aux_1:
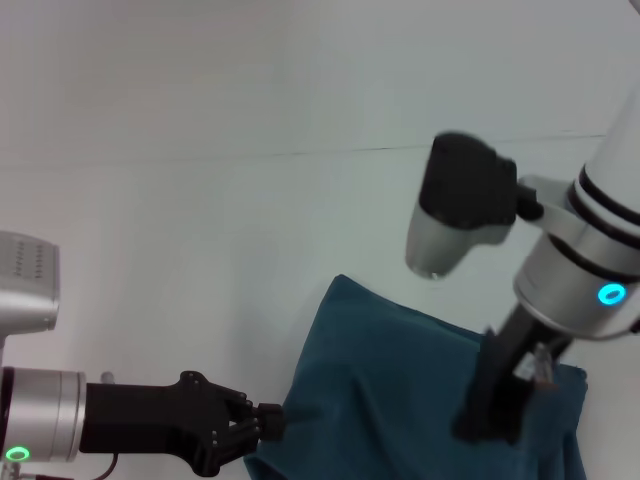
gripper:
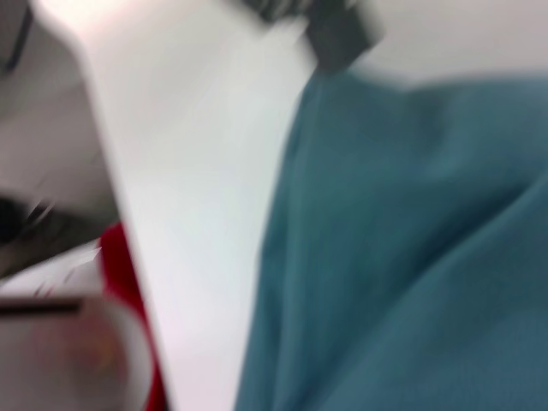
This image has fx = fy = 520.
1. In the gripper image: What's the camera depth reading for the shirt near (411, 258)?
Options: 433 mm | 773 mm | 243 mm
243 mm
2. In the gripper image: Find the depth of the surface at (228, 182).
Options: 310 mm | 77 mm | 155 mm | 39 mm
310 mm
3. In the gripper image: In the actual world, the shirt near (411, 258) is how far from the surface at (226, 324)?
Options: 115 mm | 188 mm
115 mm
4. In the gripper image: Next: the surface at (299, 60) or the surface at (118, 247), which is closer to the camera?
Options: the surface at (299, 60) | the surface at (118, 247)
the surface at (299, 60)
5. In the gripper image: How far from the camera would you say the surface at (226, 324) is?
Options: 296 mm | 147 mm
296 mm
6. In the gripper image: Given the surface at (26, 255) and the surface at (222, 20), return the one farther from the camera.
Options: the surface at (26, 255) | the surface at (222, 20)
the surface at (26, 255)
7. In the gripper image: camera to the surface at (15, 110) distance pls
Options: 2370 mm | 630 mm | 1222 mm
630 mm
